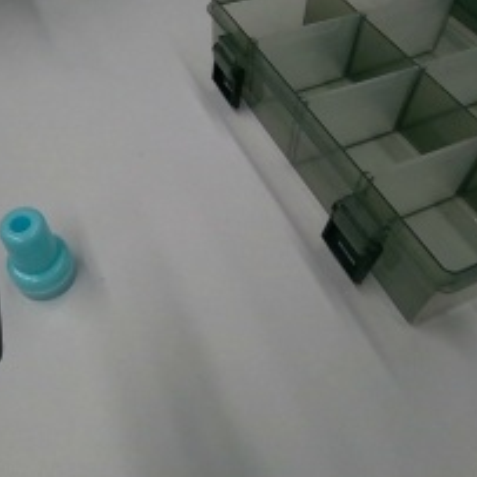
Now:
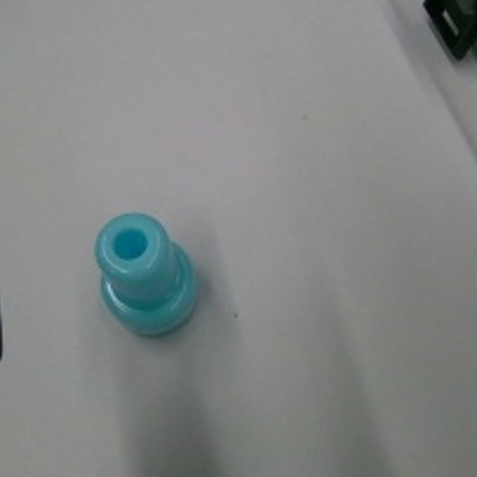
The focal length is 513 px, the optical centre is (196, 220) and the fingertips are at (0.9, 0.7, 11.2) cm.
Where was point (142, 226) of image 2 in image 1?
[28, 213]
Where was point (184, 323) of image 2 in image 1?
[65, 289]
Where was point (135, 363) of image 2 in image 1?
[29, 320]
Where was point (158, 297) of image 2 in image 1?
[43, 263]
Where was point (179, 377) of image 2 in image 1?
[64, 323]
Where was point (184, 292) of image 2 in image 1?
[62, 262]
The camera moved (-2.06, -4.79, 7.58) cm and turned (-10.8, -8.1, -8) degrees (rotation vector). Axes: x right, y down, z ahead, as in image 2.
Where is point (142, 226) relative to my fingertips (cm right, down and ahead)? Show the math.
In image 1: (28, 213)
Lens distortion: small
Without the rotation = (28, 213) rotated by (10.8, 8.1, 8) degrees = (111, 99)
Disparity in y = 99 - 226 = -127 px
Pixels from centre = 99 - 220 = -121 px
Depth = (focal length * move down - pixels from centre * move ahead) / disparity = (513 * (-4.79) - (-121) * 7.58) / (-127) = (-2457.27 - (-917.18)) / (-127) = -1540.09 / (-127) = 12.1 cm
Right of the camera = (x - centre x) * depth / focal length = (142 - 196) * 12.1 / 513 = -1.3 cm
Down from the camera = (y - centre y) * depth / focal length = (226 - 220) * 12.1 / 513 = 0.1 cm
From the fingertips = (right, down, depth) - fingertips = (-1.3, 0.1, 12.1) - (0.9, 0.7, 11.2) = (-2.2, -0.6, 0.9) cm
Is that point where the fingertips would close? maybe
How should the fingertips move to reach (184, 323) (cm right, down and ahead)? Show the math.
In image 1: (65, 289)
Lens distortion: small
Without the rotation = (65, 289) rotated by (10.8, 8.1, 8) degrees = (139, 178)
Disparity in y = 178 - 323 = -145 px
Pixels from centre = 178 - 220 = -42 px
Depth = (focal length * move down - pixels from centre * move ahead) / disparity = (513 * (-4.79) - (-42) * 7.58) / (-145) = (-2457.27 - (-318.36)) / (-145) = -2138.91 / (-145) = 14.8 cm
Right of the camera = (x - centre x) * depth / focal length = (184 - 196) * 14.8 / 513 = -0.3 cm
Down from the camera = (y - centre y) * depth / focal length = (323 - 220) * 14.8 / 513 = 3.0 cm
From the fingertips = (right, down, depth) - fingertips = (-0.3, 3.0, 14.8) - (0.9, 0.7, 11.2) = (-1.2, 2.3, 3.6) cm
Is that point where the fingertips would close? no
